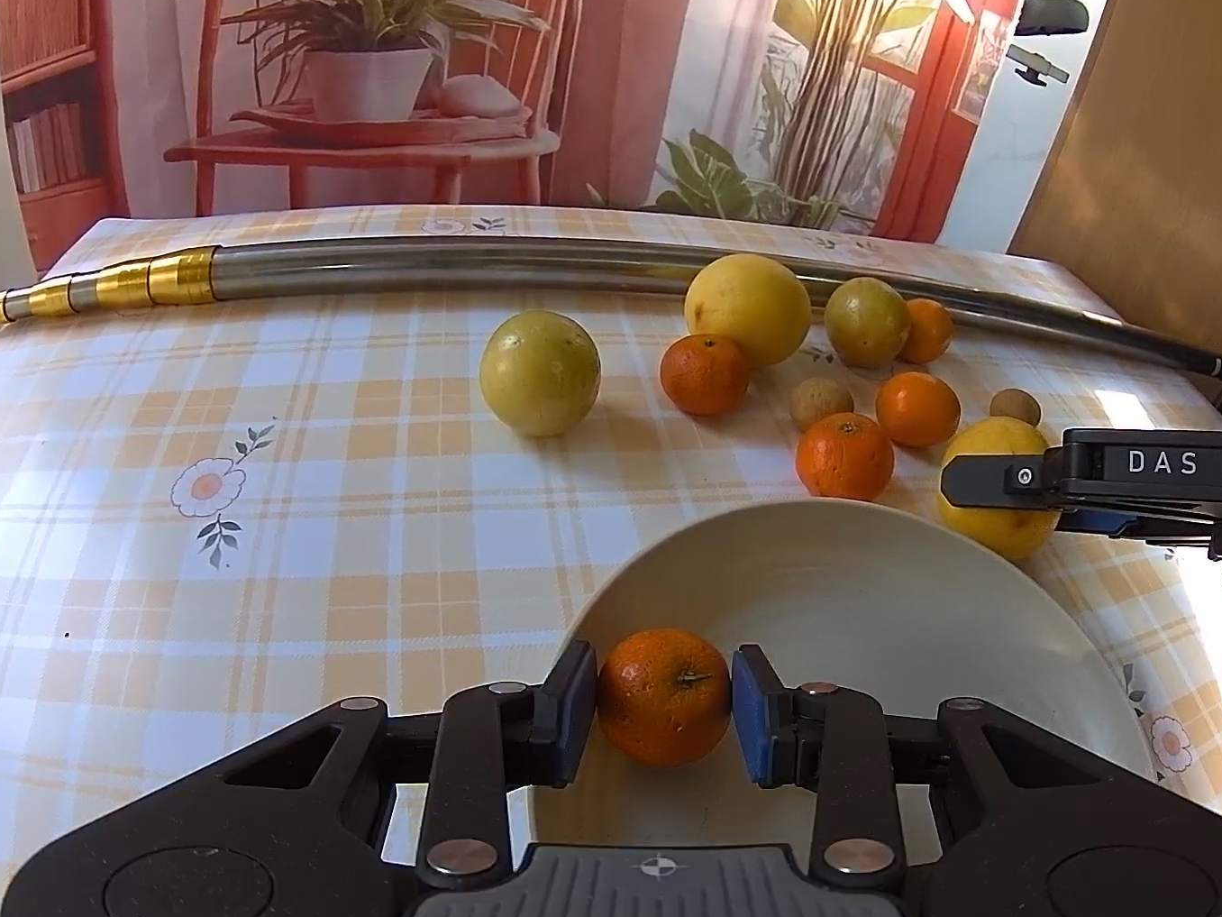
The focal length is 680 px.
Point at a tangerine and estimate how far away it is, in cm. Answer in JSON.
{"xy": [664, 687], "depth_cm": 13.8}
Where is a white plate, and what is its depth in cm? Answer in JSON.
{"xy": [880, 602], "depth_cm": 22.2}
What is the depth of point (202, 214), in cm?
63.4
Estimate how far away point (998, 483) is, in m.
0.21
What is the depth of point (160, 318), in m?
0.28
